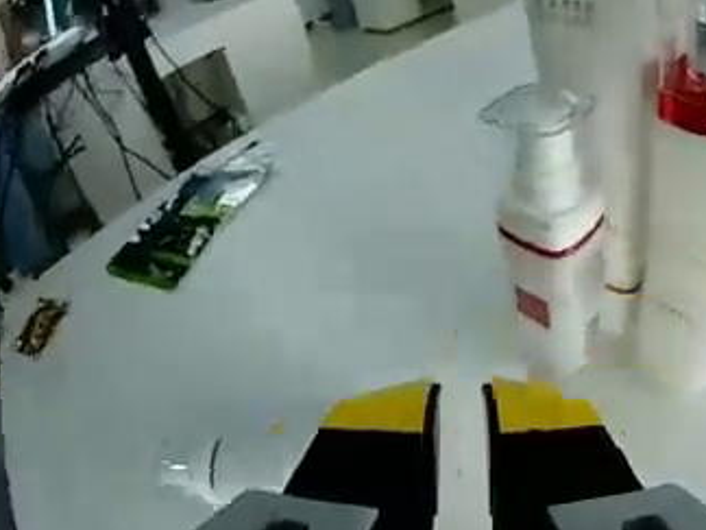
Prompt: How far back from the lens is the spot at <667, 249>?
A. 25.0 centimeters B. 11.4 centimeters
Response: B.

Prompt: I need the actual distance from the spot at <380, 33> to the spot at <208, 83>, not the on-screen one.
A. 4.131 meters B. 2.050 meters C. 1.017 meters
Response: B.

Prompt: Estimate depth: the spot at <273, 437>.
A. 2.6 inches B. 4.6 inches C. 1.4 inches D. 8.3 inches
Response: D.

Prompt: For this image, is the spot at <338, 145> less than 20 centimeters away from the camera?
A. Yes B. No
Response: B.

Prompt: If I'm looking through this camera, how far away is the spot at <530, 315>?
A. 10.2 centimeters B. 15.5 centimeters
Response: B.

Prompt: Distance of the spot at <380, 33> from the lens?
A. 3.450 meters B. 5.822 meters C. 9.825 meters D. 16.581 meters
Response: A.

